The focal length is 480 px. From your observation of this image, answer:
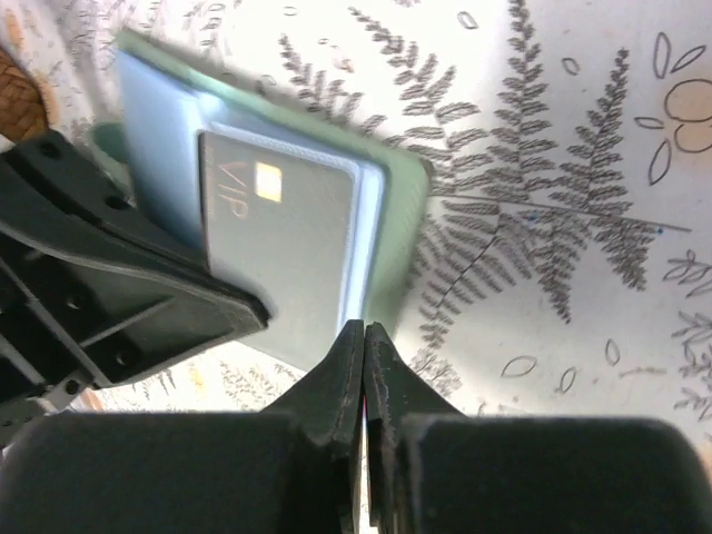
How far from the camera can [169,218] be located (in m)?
0.205

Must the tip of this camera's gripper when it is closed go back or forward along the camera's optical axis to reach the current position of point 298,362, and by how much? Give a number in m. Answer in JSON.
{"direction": "forward", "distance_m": 0.037}

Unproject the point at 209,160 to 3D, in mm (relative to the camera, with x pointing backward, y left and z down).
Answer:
(-167, 50, -37)

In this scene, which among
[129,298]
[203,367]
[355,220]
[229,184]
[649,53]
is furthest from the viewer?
[203,367]

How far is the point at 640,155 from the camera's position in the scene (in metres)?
0.094

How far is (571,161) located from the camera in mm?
104

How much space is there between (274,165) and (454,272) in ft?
0.208

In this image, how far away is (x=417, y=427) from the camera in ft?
0.109

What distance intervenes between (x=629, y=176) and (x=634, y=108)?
0.013m

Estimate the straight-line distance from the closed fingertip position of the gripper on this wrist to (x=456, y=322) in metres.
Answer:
0.028

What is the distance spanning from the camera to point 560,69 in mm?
98

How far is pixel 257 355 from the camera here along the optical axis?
8.89 inches

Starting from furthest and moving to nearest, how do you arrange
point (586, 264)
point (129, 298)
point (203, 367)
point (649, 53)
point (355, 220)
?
point (203, 367) → point (129, 298) → point (355, 220) → point (586, 264) → point (649, 53)

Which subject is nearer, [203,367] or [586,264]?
[586,264]

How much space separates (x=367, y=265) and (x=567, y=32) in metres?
0.079

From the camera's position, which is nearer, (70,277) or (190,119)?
(190,119)

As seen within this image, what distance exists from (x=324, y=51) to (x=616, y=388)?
118 millimetres

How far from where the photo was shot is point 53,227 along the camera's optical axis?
17.8cm

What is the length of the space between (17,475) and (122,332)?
0.186 m

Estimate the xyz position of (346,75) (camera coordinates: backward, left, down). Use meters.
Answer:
(-0.135, 0.003, -0.053)

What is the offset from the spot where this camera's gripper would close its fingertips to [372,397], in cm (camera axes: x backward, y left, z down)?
(6.1, 0.0, 0.4)

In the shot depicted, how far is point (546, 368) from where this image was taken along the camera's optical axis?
0.126 m

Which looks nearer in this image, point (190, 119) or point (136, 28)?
point (190, 119)

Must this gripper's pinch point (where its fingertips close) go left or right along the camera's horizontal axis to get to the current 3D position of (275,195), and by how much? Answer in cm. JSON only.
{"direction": "left", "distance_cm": 2.8}

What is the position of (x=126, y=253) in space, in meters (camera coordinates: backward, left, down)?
(-0.179, 0.085, -0.005)

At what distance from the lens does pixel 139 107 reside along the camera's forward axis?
0.637ft

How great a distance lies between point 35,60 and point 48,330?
0.169 m
